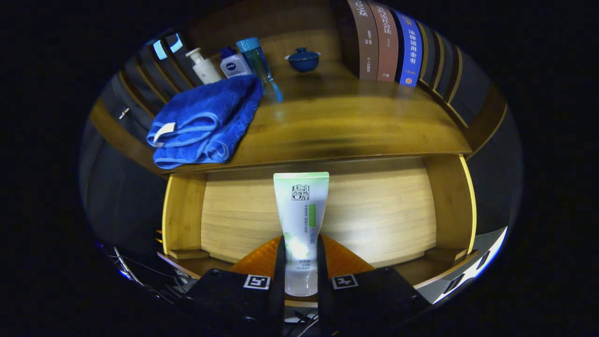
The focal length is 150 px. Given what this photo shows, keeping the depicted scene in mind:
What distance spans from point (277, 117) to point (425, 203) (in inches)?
11.64

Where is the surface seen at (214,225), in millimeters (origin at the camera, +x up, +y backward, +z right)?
(-123, -266, -187)

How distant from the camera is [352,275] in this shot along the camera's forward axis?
61 millimetres

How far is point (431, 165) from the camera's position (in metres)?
0.205

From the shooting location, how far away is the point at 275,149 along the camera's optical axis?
173 millimetres

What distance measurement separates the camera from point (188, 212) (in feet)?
0.781

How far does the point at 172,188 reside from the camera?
8.00 inches

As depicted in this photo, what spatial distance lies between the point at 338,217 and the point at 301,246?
12.6cm

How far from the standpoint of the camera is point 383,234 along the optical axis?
0.677ft

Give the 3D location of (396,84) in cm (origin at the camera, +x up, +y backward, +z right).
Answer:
(19.2, -19.7, 17.3)

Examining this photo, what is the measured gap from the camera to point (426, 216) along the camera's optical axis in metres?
0.197

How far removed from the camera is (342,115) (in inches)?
7.10

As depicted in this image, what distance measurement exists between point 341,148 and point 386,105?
11.7 cm

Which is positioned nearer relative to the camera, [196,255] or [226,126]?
[226,126]

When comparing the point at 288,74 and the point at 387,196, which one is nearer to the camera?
the point at 387,196

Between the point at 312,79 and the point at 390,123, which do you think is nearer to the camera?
the point at 390,123

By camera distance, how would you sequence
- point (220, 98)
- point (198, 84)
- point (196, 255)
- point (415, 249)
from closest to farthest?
1. point (220, 98)
2. point (415, 249)
3. point (196, 255)
4. point (198, 84)

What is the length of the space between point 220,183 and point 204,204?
2.72 inches

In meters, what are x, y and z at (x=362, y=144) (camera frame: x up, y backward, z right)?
(0.037, -0.156, 0.065)

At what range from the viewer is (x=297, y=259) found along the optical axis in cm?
11.8

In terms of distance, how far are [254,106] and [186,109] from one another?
0.111 m

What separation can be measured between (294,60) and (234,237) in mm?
405

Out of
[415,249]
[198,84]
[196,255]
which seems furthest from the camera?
[198,84]
